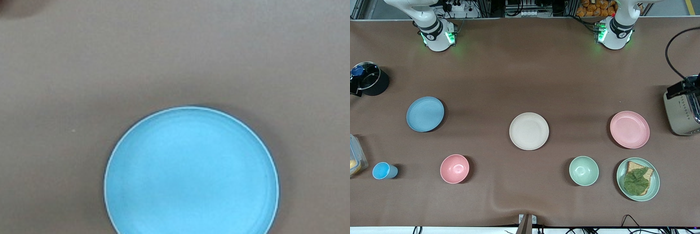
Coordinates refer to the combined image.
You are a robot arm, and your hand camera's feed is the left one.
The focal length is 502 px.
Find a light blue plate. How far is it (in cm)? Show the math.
Location: (191, 187)
Edges: (103, 189), (279, 189)
Span in pixels = 279 − 103 = 176 px
Real span ≈ 20.4 cm
Depth = focal length × real span / span in pixels = 502 × 20.4 / 176 = 58.2 cm
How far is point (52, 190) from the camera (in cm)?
59.8
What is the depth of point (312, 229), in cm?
60.6
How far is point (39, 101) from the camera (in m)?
0.571
